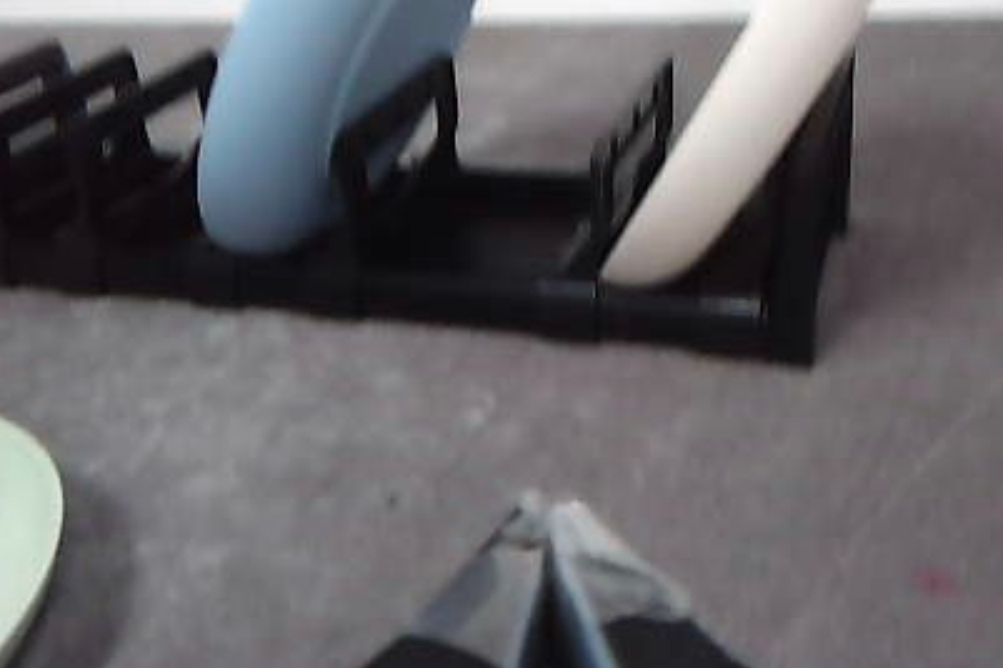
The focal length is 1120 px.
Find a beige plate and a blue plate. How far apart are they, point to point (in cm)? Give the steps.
Beige plate: at (781, 46), depth ≈ 31.8 cm
Blue plate: at (343, 18), depth ≈ 36.7 cm
Difference in the image plane ≈ 13.4 cm
Depth difference = 36.7 − 31.8 = 4.9 cm
Total distance = √(difference in the image plane² + depth difference²) = √(13.4² + 4.9²) = 14.3 cm
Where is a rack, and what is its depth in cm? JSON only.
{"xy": [483, 253], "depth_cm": 48.4}
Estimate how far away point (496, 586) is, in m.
0.11
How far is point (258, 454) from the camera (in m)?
0.38
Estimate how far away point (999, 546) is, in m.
0.31
